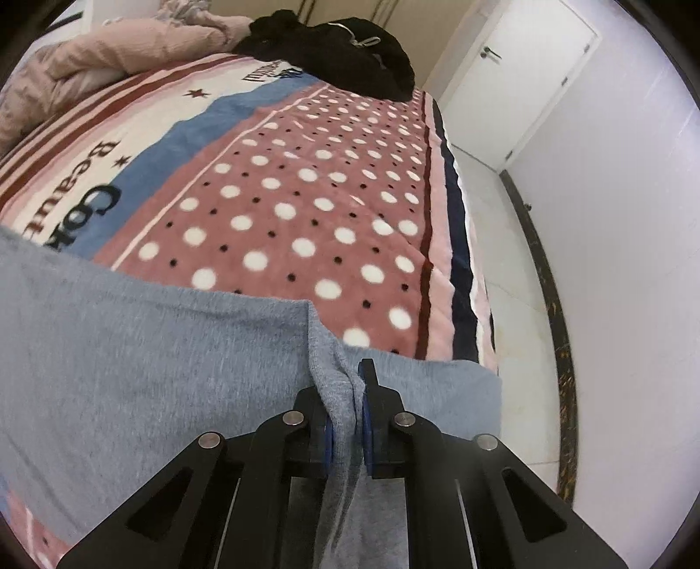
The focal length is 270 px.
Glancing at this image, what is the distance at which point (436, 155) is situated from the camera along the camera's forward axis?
41.9 centimetres

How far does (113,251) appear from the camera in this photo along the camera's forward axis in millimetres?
160

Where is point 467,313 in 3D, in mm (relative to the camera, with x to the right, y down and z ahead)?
(119, 15, 240)

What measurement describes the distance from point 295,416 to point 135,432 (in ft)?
0.35

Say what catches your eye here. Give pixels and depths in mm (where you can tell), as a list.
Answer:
- pants (131,350): 125 mm
- white floor (516,272): 1293 mm
- door (521,79)

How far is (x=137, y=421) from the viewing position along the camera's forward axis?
106mm

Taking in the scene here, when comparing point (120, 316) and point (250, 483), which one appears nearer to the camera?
point (250, 483)

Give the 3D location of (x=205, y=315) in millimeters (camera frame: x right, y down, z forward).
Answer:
(-85, 11, 151)

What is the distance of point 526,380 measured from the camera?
3.048 feet

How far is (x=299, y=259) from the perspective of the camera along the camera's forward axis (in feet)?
0.68

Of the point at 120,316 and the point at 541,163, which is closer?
the point at 120,316

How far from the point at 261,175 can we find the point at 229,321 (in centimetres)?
16.9

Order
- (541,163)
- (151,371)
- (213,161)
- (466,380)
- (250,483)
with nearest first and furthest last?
(250,483) < (151,371) < (466,380) < (213,161) < (541,163)

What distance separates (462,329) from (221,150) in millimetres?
319

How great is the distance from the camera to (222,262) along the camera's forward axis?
0.19 meters

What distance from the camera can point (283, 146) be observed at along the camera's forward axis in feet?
0.94

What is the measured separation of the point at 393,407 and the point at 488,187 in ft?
7.32

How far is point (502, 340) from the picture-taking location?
3.224ft
